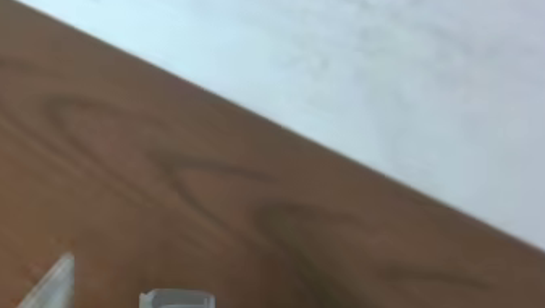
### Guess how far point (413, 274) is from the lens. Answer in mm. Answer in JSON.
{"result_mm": 445}

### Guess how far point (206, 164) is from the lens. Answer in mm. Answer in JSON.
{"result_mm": 446}

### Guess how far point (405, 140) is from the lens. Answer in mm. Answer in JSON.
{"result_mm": 474}

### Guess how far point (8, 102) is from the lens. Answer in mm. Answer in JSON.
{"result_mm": 417}

